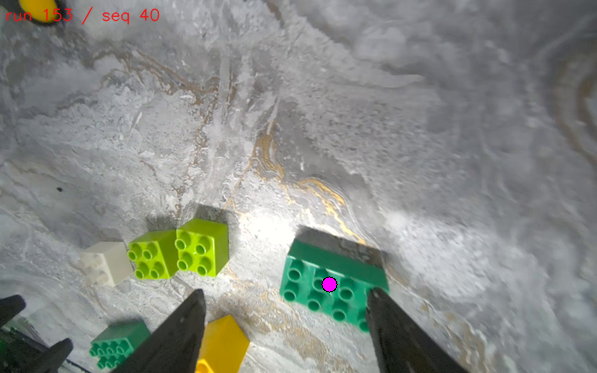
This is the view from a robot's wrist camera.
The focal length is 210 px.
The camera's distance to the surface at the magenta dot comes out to 12.8cm.
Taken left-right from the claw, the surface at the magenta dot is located 2.4cm right.
